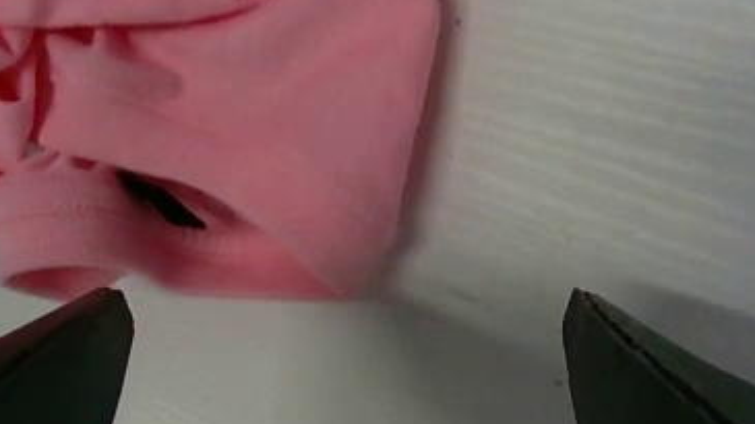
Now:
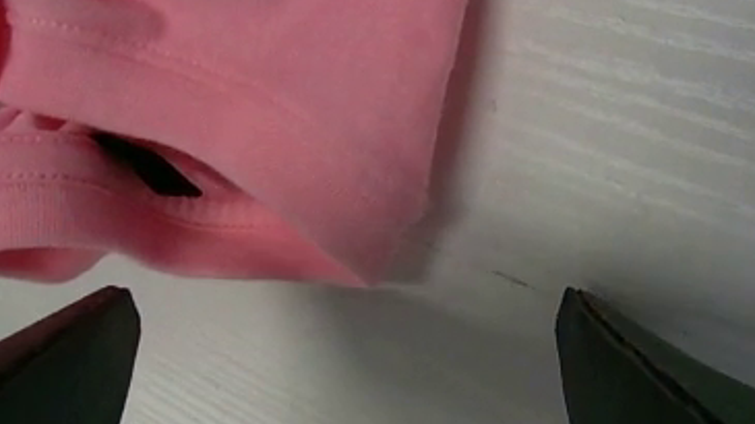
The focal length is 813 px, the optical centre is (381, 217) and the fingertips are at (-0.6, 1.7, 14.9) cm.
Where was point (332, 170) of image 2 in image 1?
[322, 205]
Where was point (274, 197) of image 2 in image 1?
[273, 226]
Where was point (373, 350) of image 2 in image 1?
[345, 360]
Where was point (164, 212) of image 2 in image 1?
[173, 240]
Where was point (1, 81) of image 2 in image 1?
[43, 129]
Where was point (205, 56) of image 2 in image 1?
[217, 112]
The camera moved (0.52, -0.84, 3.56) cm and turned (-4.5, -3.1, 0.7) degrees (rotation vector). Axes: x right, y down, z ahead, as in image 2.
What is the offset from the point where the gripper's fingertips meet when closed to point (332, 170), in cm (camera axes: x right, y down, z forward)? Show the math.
Match in image 1: (322, 205)
Lens distortion: small
Without the rotation = (322, 205) rotated by (4.5, 3.1, -0.7) degrees = (365, 141)
Shift in x = 365 - 332 = 33 px
Pixels from centre = 365 - 381 = -16 px
Depth = (focal length · move right - pixels from centre · move ahead) / shift = (813 · 0.52 - (-16) · 3.56) / 33 = (422.76 - (-56.96)) / 33 = 479.72 / 33 = 14.5 cm
Right of the camera = (x - centre x) · depth / focal length = (332 - 381) · 14.5 / 813 = -0.9 cm
Down from the camera = (y - centre y) · depth / focal length = (170 - 217) · 14.5 / 813 = -0.8 cm
From the fingertips = (right, down, depth) - fingertips = (-0.9, -0.8, 14.5) - (-0.6, 1.7, 14.9) = (-0.3, -2.5, -0.4) cm
Between the fingers? no
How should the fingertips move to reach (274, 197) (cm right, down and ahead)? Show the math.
Match in image 1: (273, 226)
Lens distortion: small
Without the rotation = (273, 226) rotated by (4.5, 3.1, -0.7) degrees = (317, 163)
Shift in x = 317 - 274 = 43 px
Pixels from centre = 317 - 381 = -64 px
Depth = (focal length · move right - pixels from centre · move ahead) / shift = (813 · 0.52 - (-64) · 3.56) / 43 = (422.76 - (-227.84)) / 43 = 650.6 / 43 = 15.1 cm
Right of the camera = (x - centre x) · depth / focal length = (274 - 381) · 15.1 / 813 = -2.0 cm
Down from the camera = (y - centre y) · depth / focal length = (197 - 217) · 15.1 / 813 = -0.4 cm
From the fingertips = (right, down, depth) - fingertips = (-2.0, -0.4, 15.1) - (-0.6, 1.7, 14.9) = (-1.4, -2.1, 0.2) cm
Between the fingers? no
